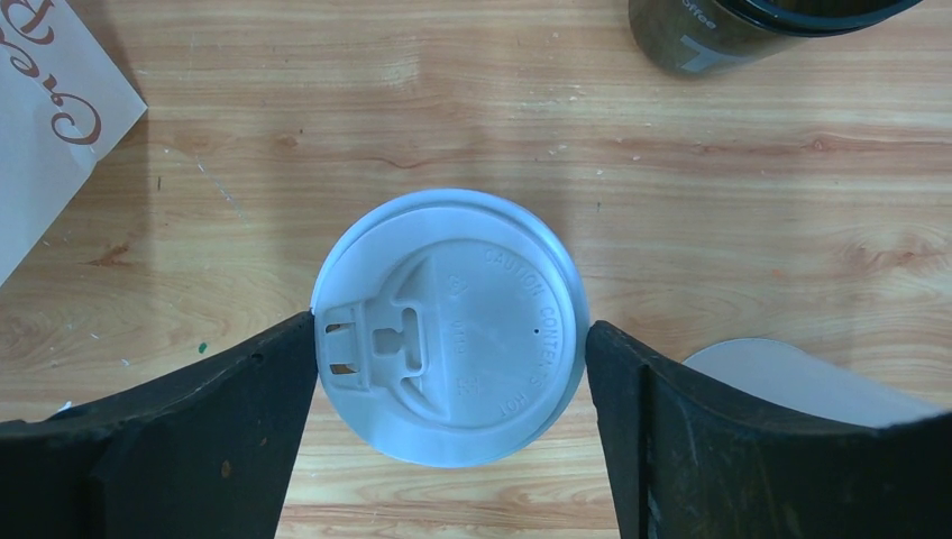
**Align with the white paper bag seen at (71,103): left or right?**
Left

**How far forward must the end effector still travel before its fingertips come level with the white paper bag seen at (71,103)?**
95 millimetres

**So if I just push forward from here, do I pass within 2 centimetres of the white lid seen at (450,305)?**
Yes

